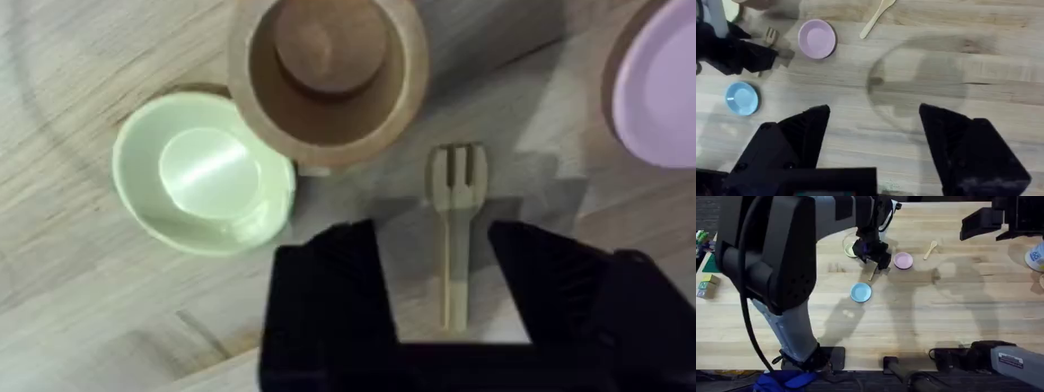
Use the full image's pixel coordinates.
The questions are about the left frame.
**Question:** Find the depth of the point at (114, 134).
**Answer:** Around 18 centimeters.

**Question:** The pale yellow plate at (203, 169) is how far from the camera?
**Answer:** Depth: 19 centimeters.

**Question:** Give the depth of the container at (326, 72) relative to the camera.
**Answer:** Close to 16 centimeters.

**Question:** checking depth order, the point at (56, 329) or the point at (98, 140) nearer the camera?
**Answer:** Going with the point at (98, 140).

